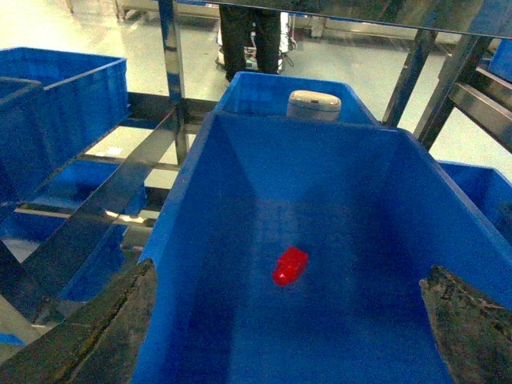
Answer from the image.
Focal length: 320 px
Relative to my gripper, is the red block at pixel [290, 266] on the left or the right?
right

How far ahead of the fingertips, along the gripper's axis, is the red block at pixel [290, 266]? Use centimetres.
27.6 cm

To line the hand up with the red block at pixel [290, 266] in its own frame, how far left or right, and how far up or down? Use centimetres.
right 2.9 cm, down 24.5 cm

